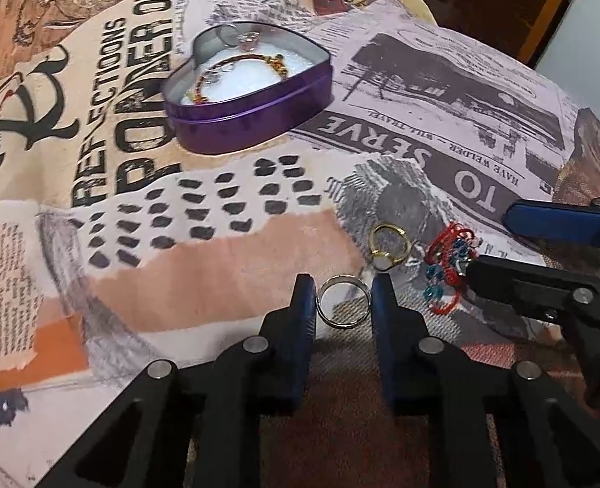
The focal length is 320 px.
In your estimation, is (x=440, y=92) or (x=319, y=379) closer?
(x=319, y=379)

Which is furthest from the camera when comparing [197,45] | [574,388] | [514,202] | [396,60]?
[396,60]

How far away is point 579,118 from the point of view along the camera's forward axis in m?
0.186

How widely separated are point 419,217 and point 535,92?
0.189m

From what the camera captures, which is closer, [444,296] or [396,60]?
[444,296]

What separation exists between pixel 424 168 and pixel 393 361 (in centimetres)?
11.3

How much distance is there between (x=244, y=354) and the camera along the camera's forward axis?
80 millimetres

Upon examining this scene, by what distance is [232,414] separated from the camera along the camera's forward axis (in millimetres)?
61

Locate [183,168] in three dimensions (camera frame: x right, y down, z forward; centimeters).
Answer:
(-6.4, -3.9, 16.4)

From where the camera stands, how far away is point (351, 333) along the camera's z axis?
0.401ft

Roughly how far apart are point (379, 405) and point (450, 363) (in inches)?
1.84

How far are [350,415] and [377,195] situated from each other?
0.100m

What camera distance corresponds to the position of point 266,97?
15.3 centimetres

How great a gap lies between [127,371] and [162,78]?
18.8 cm

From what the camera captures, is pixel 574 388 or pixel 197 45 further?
pixel 197 45

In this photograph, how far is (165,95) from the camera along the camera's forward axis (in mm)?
152

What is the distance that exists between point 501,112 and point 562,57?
3.516ft

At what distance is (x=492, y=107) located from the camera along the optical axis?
17.9cm

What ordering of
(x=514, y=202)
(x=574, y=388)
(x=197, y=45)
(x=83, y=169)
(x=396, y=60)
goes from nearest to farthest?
(x=574, y=388) → (x=514, y=202) → (x=83, y=169) → (x=197, y=45) → (x=396, y=60)

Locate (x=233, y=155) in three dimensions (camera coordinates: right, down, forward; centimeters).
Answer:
(-3.8, -4.8, 17.2)

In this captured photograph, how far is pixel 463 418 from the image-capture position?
0.053 m

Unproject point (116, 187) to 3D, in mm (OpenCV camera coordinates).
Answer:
(-105, -28, 158)

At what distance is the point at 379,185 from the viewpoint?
153 millimetres
